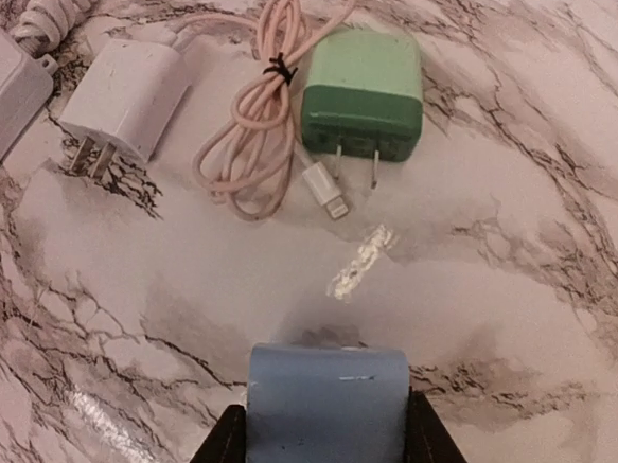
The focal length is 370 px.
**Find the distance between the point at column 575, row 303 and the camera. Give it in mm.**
Looks like 121 mm.

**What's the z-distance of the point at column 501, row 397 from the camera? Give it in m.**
Somewhere near 0.114 m.

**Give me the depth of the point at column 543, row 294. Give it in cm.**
Depth: 12.2 cm.

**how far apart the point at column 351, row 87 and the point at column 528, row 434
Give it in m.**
That's roughly 0.145 m.

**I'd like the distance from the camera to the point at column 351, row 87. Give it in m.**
Depth: 0.114 m.

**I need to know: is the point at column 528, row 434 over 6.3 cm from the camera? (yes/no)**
Yes.

